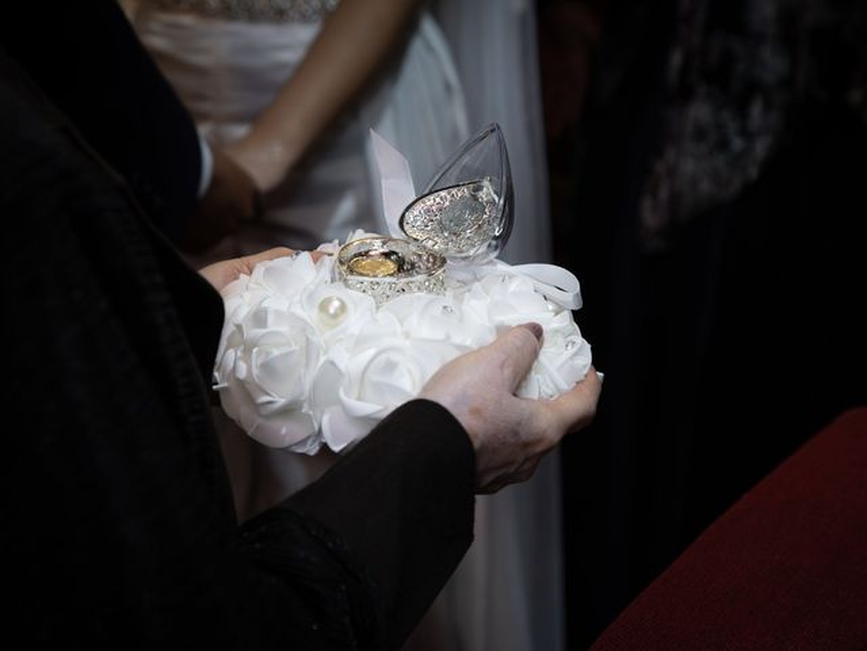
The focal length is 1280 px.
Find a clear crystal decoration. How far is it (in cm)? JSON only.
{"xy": [466, 202], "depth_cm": 70.3}
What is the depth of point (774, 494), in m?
0.802
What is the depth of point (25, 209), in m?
0.488
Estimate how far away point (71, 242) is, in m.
0.495
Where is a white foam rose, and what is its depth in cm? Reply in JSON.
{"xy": [373, 377], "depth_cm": 61.8}
